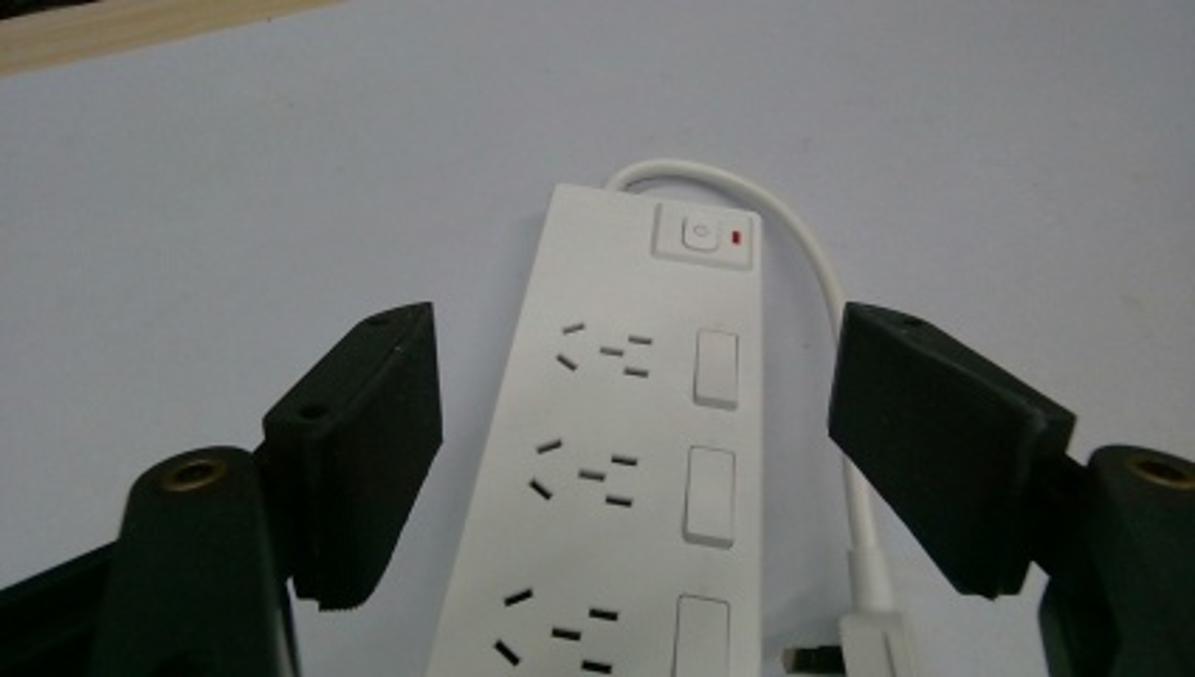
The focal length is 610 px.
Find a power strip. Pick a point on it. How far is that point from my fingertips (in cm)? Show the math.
Where the fingertips would meet: at (652, 349), depth ≈ 11.2 cm
Power strip: at (607, 571), depth ≈ 17.0 cm
Forward = object depth − fingertip depth = 17.0 − 11.2 = 5.8 cm
Right of the fingertips ≈ -0.7 cm
Down from the fingertips ≈ 6.3 cm
Distance = √(forward² + right² + down²) = √(5.8² + (-0.7)² + 6.3²) = 8.6 cm
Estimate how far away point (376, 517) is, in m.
0.080
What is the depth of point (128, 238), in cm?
25.6
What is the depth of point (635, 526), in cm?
17.7
